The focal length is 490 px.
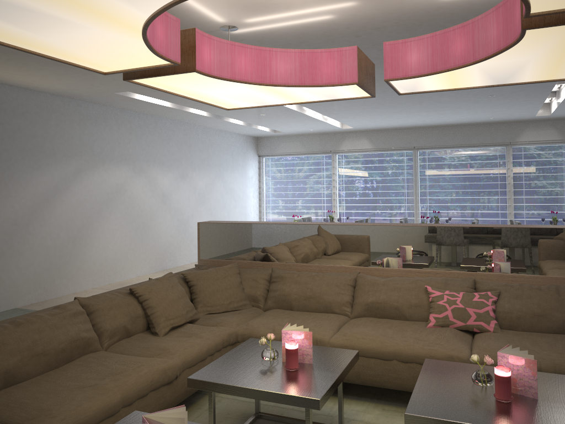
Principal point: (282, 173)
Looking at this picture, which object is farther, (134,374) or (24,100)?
(24,100)

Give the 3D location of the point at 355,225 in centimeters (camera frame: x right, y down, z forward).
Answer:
(56, 40, 377)

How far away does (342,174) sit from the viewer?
10.7m

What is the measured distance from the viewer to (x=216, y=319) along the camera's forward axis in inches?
133

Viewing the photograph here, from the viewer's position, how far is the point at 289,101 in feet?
11.3

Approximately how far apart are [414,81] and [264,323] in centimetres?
182

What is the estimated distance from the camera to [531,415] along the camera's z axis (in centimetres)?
186

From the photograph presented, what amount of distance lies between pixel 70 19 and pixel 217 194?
26.1ft

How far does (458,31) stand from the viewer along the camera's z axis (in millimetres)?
2502

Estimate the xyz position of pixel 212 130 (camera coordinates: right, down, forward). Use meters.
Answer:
(-1.37, -0.85, 9.49)

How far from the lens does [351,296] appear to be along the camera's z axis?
3474mm

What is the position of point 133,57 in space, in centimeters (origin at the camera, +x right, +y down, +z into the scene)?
(-69, -53, 225)

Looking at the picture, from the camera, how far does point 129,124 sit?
732 centimetres

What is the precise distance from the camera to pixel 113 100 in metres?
6.45

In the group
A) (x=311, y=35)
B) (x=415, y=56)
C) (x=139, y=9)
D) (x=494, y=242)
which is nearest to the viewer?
(x=139, y=9)

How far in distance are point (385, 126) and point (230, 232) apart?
610 centimetres

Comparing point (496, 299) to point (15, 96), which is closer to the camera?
point (496, 299)

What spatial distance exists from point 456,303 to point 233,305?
1.55m

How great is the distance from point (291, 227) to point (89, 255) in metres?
3.73

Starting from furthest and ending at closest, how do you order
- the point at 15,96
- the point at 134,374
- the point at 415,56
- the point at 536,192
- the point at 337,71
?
the point at 536,192
the point at 15,96
the point at 337,71
the point at 415,56
the point at 134,374

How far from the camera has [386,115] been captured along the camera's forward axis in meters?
8.14

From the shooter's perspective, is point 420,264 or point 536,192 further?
point 536,192

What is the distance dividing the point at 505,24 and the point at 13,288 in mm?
5546
